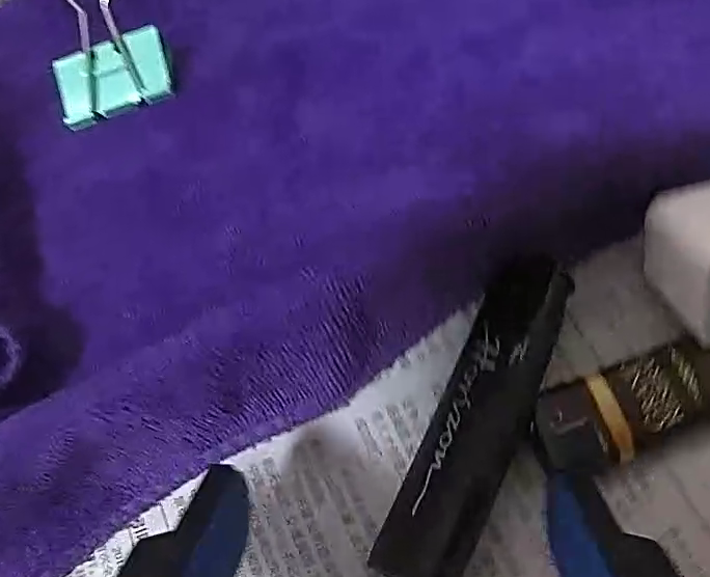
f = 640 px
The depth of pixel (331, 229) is 17.6 cm.
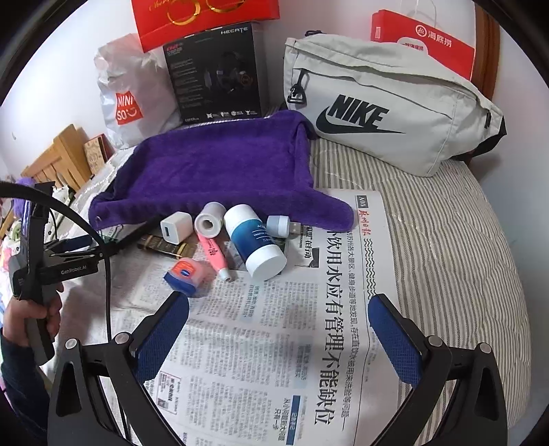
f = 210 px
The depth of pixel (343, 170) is 29.4 cm.
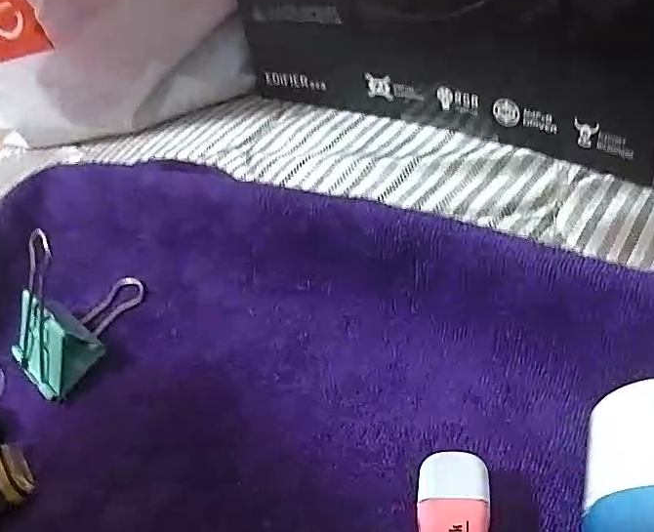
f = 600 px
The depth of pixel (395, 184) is 24.5 cm.
